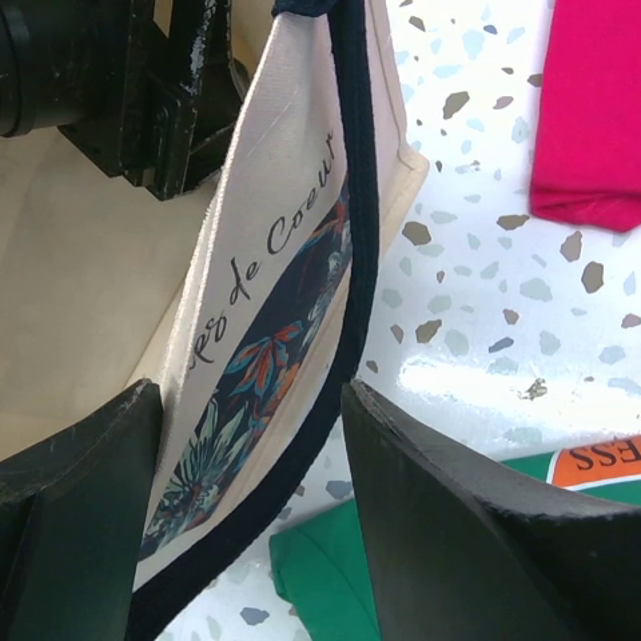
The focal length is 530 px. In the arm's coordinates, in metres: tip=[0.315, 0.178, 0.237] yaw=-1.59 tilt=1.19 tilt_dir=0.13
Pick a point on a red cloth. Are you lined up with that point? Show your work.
Red cloth: at (601, 172)
Where the gripper would land, going straight down: (363, 444)
Offset right in the image: about 0.161 m
Offset up in the image: about 0.163 m
Image right, in the arm's axes = (cos(yaw), sin(yaw)) = (cos(-1.59), sin(-1.59)) = (-0.019, -1.000)
Image up, in the arm's axes = (-sin(yaw), cos(yaw)) = (1.000, -0.019)
Move = offset right * image right + offset up * image up = 0.161 * (-0.019, -1.000) + 0.163 * (1.000, -0.019) = (0.160, -0.164) m
New position = tip + move = (0.315, 0.178) + (0.160, -0.164) = (0.475, 0.014) m
Distance to move = sqrt(0.160^2 + (-0.164)^2) = 0.229 m
Lined up (within 0.02 m)? 0.229 >= 0.02, so no
